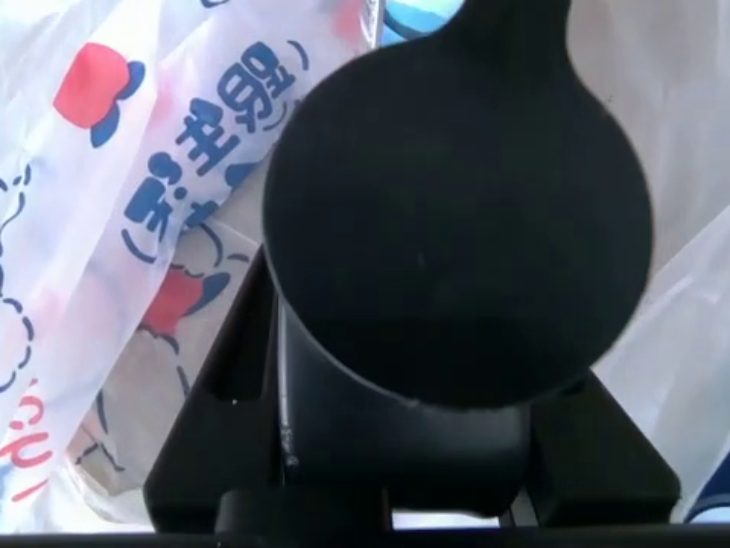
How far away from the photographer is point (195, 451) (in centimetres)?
7.1

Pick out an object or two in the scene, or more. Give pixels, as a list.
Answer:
- black can (453, 229)

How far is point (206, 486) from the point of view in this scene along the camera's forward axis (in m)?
0.067

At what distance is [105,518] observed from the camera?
17.7 centimetres

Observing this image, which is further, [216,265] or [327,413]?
[216,265]

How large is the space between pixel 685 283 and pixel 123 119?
0.222 metres

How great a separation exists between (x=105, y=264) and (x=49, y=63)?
64 millimetres

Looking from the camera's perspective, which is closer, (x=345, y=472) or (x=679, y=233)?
(x=345, y=472)

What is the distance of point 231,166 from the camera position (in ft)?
0.640

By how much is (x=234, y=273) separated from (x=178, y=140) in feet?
0.181

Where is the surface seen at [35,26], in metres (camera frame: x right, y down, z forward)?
(-0.100, -0.075, 0.142)

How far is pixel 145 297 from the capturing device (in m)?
0.180

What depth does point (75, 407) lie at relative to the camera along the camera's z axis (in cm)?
16.4

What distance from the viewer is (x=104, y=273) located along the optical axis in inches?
6.45

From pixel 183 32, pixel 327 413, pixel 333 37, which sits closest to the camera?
pixel 327 413

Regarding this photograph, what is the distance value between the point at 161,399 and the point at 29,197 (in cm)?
8.9

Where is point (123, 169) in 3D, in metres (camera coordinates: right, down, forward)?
(-0.078, -0.034, 0.156)

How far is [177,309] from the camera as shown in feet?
0.634
